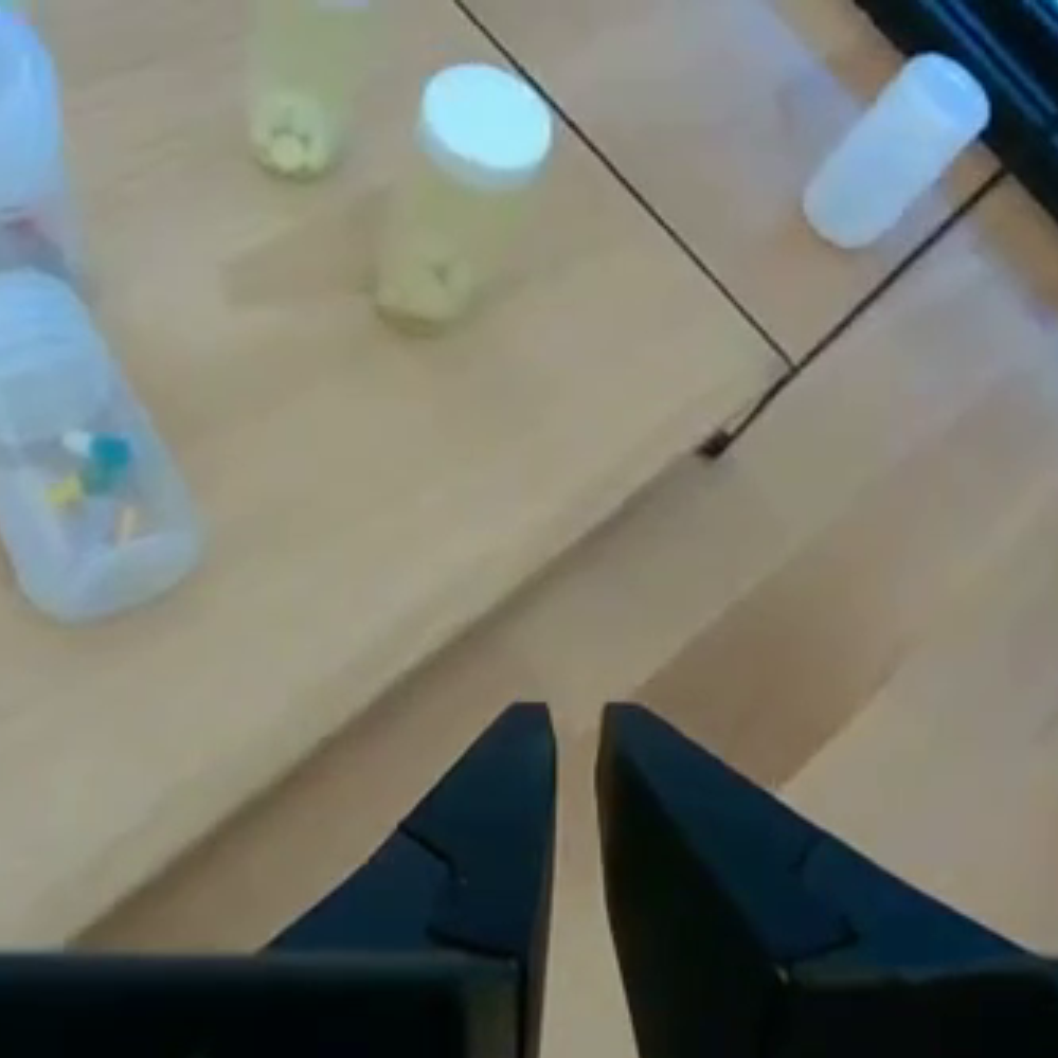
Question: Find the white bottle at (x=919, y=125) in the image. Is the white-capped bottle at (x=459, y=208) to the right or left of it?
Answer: left

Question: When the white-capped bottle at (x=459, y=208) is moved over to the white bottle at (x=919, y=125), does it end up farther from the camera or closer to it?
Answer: farther

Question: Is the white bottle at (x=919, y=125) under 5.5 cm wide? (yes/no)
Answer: yes

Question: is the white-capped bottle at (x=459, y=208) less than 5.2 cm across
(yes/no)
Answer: yes

